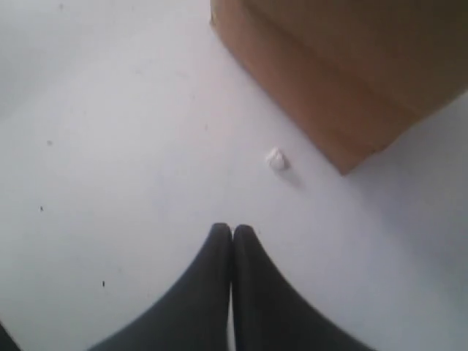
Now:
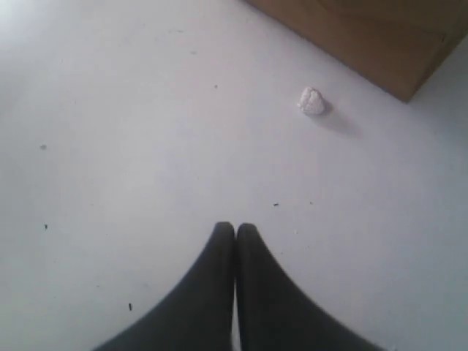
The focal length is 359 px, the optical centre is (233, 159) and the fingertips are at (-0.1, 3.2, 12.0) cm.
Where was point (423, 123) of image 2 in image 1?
[351, 195]
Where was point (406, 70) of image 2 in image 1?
[347, 157]
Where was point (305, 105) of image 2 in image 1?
[271, 161]
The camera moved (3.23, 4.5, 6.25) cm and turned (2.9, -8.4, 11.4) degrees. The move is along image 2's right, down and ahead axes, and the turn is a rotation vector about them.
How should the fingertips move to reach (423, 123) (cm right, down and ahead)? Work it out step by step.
In image 1: (351, 195)
Lens distortion: small
Without the rotation = (351, 195) rotated by (-2.9, 8.4, -11.4) degrees = (420, 185)
Shift in y = 185 - 123 = 62 px
Pixels from centre = 185 - 159 = 26 px
Depth = (focal length × move down - pixels from centre × move ahead) / shift = (359 × 4.5 - 26 × 6.25) / 62 = (1615.5 - 162.5) / 62 = 1453 / 62 = 23.4 cm
Right of the camera = (x - centre x) × depth / focal length = (423 - 233) × 23.4 / 359 = 12.4 cm
Down from the camera = (y - centre y) × depth / focal length = (123 - 159) × 23.4 / 359 = -2.3 cm
From the fingertips = (right, down, depth) - fingertips = (12.4, -2.3, 23.4) - (-0.1, 3.2, 12.0) = (12.5, -5.5, 11.4) cm
Is that point where the fingertips would close? no
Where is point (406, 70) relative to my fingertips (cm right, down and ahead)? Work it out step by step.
In image 1: (347, 157)
Lens distortion: small
Without the rotation = (347, 157) rotated by (-2.9, 8.4, -11.4) degrees = (407, 146)
Shift in y = 146 - 70 = 76 px
Pixels from centre = 146 - 159 = -13 px
Depth = (focal length × move down - pixels from centre × move ahead) / shift = (359 × 4.5 - (-13) × 6.25) / 76 = (1615.5 - (-81.25)) / 76 = 1696.75 / 76 = 22.3 cm
Right of the camera = (x - centre x) × depth / focal length = (406 - 233) × 22.3 / 359 = 10.7 cm
Down from the camera = (y - centre y) × depth / focal length = (70 - 159) × 22.3 / 359 = -5.5 cm
From the fingertips = (right, down, depth) - fingertips = (10.7, -5.5, 22.3) - (-0.1, 3.2, 12.0) = (10.8, -8.7, 10.3) cm
Is that point where the fingertips would close? no
